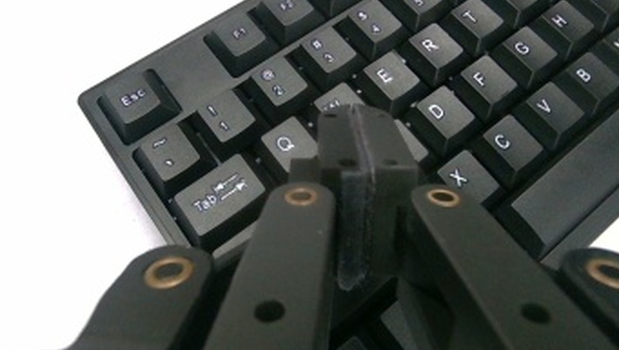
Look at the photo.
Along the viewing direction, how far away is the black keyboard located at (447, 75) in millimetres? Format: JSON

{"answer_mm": 125}

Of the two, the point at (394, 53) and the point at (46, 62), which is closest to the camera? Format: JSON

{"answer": "point at (394, 53)"}

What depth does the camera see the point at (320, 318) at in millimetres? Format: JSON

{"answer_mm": 52}

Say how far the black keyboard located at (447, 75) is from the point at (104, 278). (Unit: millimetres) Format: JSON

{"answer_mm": 124}

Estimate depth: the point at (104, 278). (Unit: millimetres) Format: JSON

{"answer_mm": 120}

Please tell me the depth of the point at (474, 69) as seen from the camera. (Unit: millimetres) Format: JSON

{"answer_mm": 121}

